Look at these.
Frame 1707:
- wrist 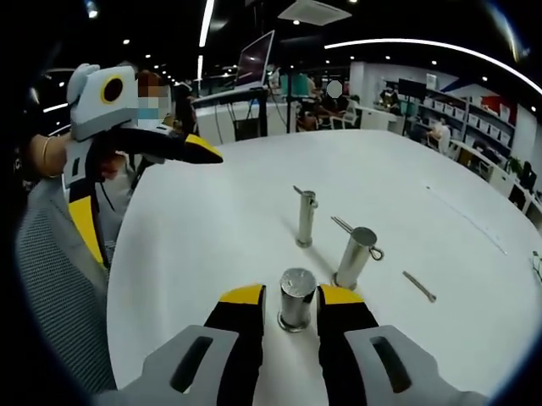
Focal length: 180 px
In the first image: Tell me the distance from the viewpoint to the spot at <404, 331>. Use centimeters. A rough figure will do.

10

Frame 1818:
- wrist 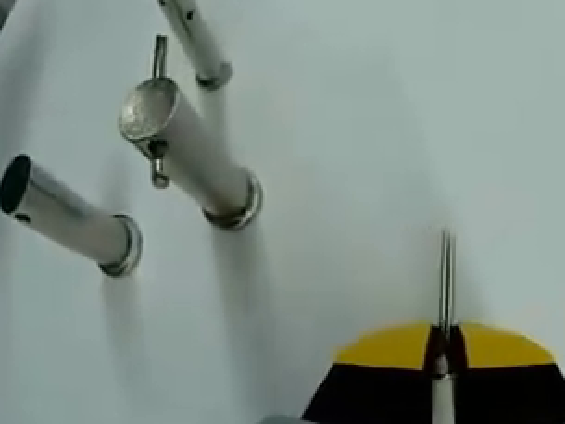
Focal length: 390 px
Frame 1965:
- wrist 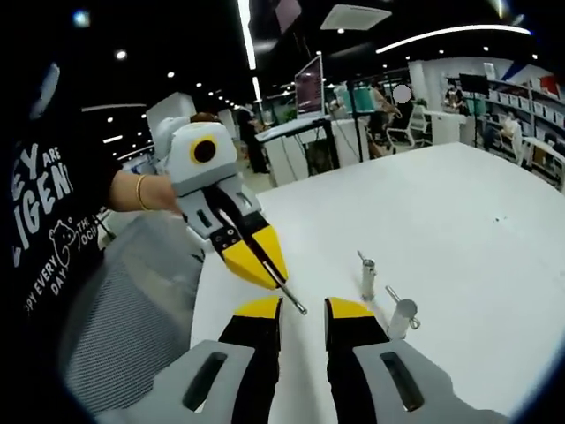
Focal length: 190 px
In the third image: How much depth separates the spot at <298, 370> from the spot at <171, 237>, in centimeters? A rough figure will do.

17

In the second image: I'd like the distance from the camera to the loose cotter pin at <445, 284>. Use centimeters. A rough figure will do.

12

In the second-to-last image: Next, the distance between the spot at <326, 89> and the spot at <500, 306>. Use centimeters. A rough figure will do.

11

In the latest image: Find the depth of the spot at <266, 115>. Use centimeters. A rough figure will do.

427

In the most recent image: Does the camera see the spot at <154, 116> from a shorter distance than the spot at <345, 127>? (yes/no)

No

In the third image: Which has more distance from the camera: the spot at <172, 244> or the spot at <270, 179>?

spot at <270, 179>

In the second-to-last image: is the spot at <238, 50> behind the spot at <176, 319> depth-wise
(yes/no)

Yes

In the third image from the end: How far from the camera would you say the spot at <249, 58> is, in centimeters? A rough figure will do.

57

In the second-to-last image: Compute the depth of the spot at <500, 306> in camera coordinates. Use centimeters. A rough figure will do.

12

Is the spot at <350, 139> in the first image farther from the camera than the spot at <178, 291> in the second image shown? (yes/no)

Yes

